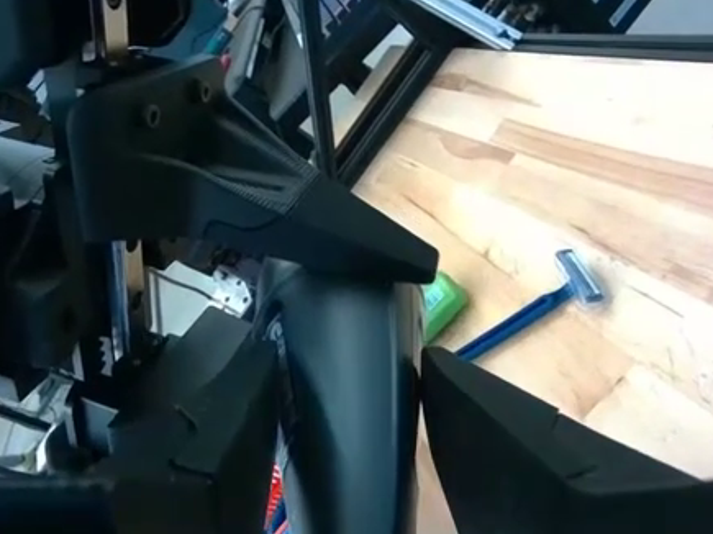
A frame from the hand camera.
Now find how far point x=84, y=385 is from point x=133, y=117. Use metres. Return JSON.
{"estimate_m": 0.082}
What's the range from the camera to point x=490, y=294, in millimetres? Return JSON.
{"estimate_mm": 412}
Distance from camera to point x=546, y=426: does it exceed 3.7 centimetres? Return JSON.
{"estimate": true}
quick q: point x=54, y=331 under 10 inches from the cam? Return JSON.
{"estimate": true}
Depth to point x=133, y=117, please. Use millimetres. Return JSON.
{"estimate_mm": 102}
